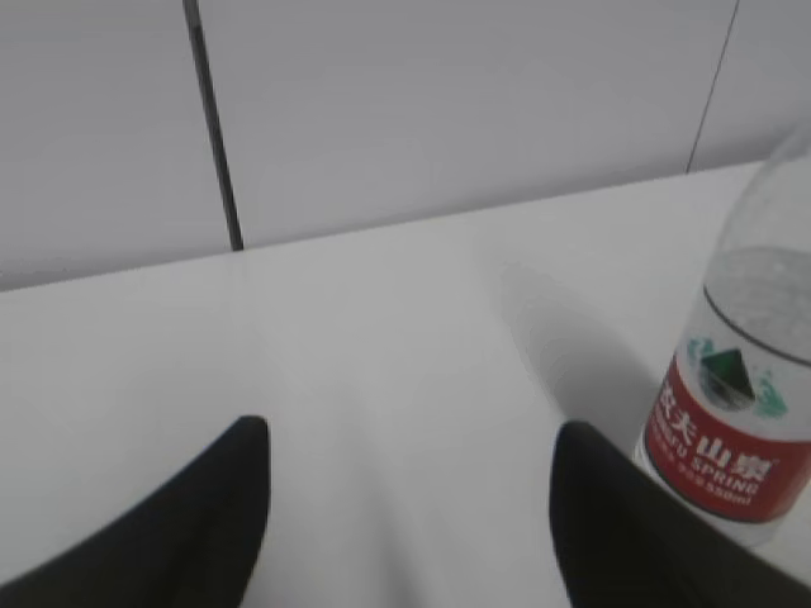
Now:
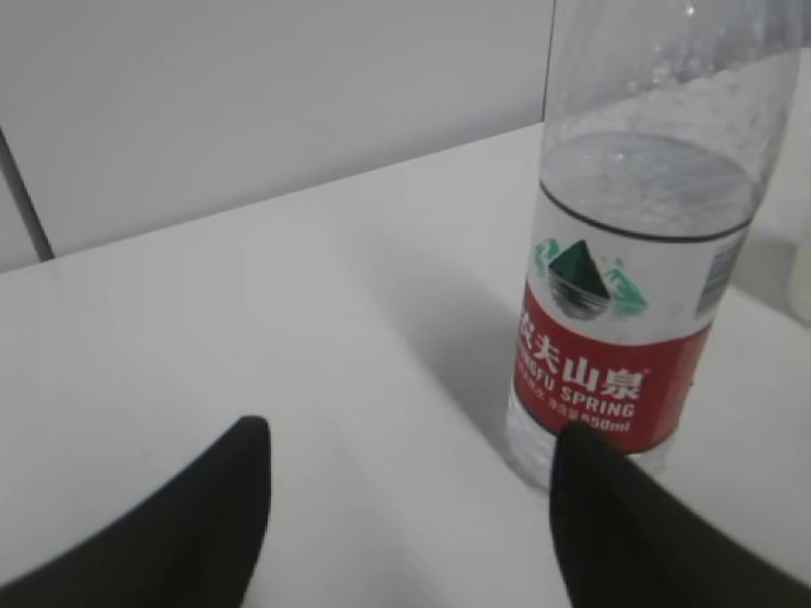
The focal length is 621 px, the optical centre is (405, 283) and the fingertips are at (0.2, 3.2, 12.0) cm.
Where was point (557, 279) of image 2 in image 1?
[707, 372]
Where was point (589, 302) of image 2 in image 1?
[735, 397]
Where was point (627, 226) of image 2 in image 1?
[785, 349]
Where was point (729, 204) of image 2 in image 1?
out of view
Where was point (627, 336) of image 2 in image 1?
[764, 431]
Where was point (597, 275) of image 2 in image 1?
[746, 379]
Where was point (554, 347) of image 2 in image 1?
[692, 424]
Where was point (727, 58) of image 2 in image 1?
out of view
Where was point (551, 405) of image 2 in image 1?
[680, 469]
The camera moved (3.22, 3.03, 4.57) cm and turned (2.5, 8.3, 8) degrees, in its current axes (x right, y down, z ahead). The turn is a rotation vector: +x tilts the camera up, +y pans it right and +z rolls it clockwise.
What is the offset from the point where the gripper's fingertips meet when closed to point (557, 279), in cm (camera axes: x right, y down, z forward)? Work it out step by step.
Same point in image 1: (707, 372)
Lens distortion: small
Without the rotation = (707, 372) rotated by (-2.5, -8.3, -8) degrees = (615, 359)
Disparity in y = 359 - 279 = 80 px
Pixels from centre = 359 - 283 = 76 px
Depth = (focal length · move down - pixels from centre · move ahead) / disparity = (621 · 3.03 - 76 · 4.57) / 80 = (1881.63 - 347.32) / 80 = 1534.31 / 80 = 19.2 cm
Right of the camera = (x - centre x) · depth / focal length = (557 - 405) · 19.2 / 621 = 4.7 cm
Down from the camera = (y - centre y) · depth / focal length = (279 - 283) · 19.2 / 621 = -0.1 cm
Offset = (right, down, depth) - fingertips = (4.7, -0.1, 19.2) - (0.2, 3.2, 12.0) = (4.5, -3.3, 7.2) cm
Would the fingertips close on that exact spot? no
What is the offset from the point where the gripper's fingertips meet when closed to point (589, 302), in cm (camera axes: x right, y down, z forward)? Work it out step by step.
Same point in image 1: (735, 397)
Lens distortion: small
Without the rotation = (735, 397) rotated by (-2.5, -8.3, -8) degrees = (643, 378)
Disparity in y = 378 - 302 = 76 px
Pixels from centre = 378 - 283 = 95 px
Depth = (focal length · move down - pixels from centre · move ahead) / disparity = (621 · 3.03 - 95 · 4.57) / 76 = (1881.63 - 434.15) / 76 = 1447.48 / 76 = 19.0 cm
Right of the camera = (x - centre x) · depth / focal length = (589 - 405) · 19.0 / 621 = 5.6 cm
Down from the camera = (y - centre y) · depth / focal length = (302 - 283) · 19.0 / 621 = 0.6 cm
Offset = (right, down, depth) - fingertips = (5.6, 0.6, 19.0) - (0.2, 3.2, 12.0) = (5.4, -2.6, 7.0) cm
Would the fingertips close on that exact spot? no
